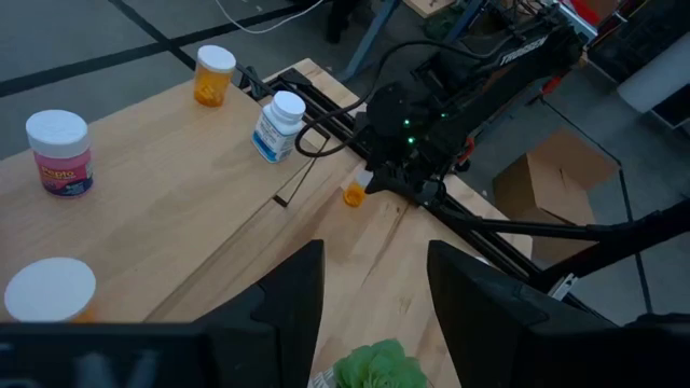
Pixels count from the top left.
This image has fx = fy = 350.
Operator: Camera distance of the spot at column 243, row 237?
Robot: About 54.3 centimetres from the camera.
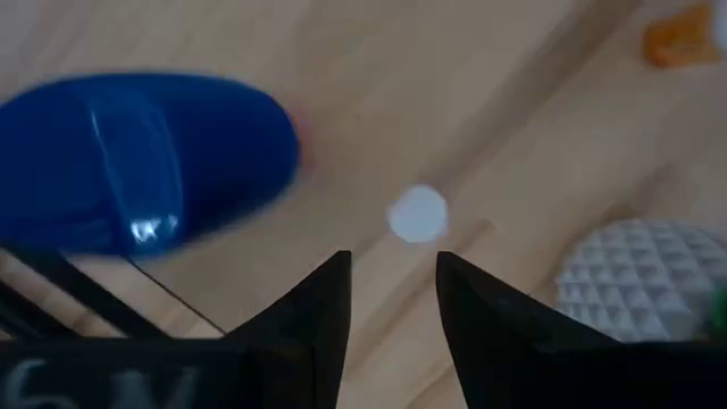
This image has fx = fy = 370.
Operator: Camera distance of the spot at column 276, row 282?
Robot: About 33.1 centimetres from the camera.
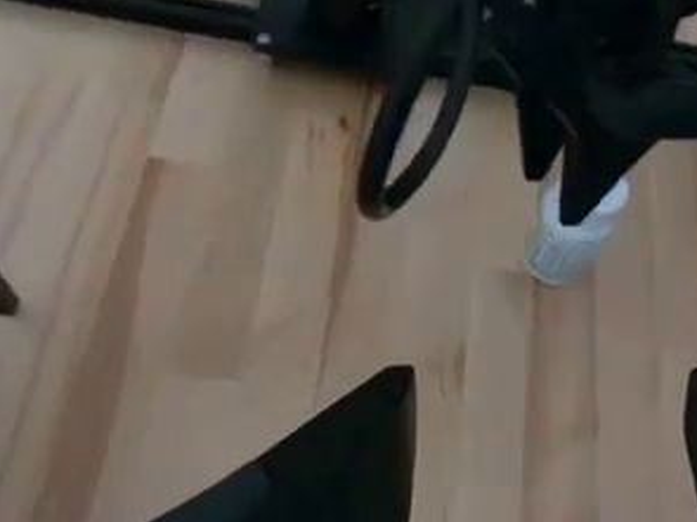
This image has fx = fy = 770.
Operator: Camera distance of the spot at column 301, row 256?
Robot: About 53.5 centimetres from the camera.
